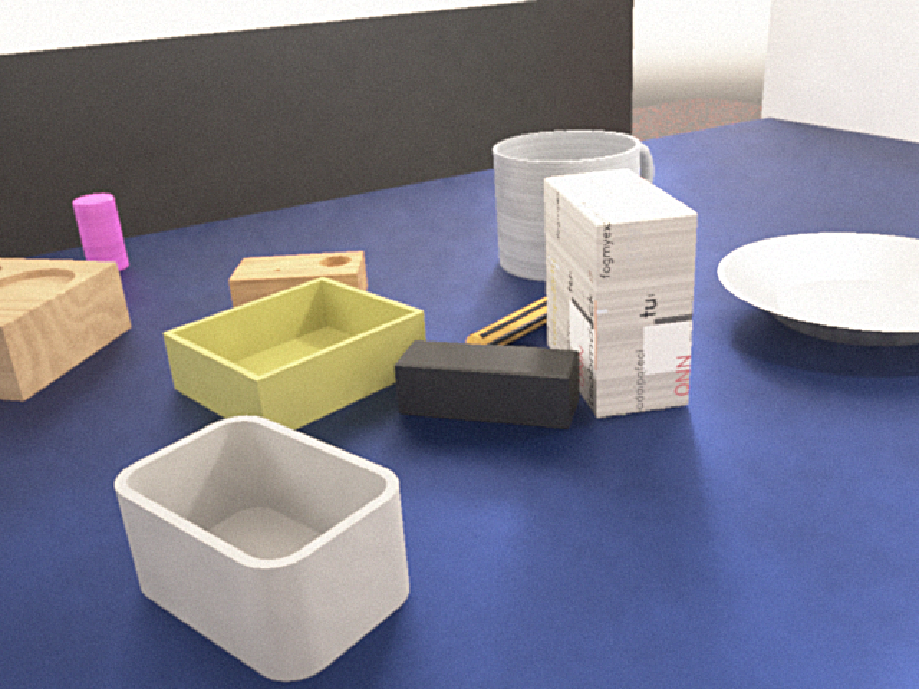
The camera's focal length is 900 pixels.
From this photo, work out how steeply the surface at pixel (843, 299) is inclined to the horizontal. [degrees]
Roughly 0 degrees.
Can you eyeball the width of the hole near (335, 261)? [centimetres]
Roughly 2.1 cm.
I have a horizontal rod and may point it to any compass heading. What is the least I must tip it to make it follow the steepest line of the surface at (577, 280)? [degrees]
Roughly 90 degrees.
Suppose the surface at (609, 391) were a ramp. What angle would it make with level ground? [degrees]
Roughly 90 degrees.
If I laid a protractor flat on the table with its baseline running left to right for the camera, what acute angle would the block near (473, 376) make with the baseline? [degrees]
Roughly 16 degrees.
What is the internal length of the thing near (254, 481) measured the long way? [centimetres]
Roughly 8.5 cm.
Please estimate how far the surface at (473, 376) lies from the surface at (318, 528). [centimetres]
Roughly 10.8 cm.
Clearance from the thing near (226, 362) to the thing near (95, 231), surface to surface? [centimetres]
Roughly 21.5 cm.
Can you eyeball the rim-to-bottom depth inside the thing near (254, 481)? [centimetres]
Roughly 4.0 cm.
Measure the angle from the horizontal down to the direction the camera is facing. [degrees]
Roughly 24 degrees.
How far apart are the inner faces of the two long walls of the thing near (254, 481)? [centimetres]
Roughly 5.5 cm.
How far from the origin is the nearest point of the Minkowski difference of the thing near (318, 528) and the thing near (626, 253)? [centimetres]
Roughly 13.6 cm.
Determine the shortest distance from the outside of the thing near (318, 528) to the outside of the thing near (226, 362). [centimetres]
Roughly 5.6 cm.
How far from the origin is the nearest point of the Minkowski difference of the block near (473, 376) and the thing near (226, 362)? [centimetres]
Roughly 1.5 cm.
